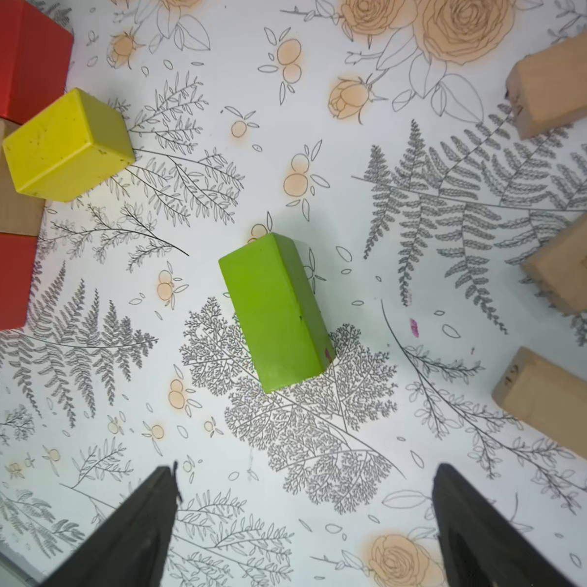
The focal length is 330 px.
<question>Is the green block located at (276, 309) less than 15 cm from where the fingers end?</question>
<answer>Yes</answer>
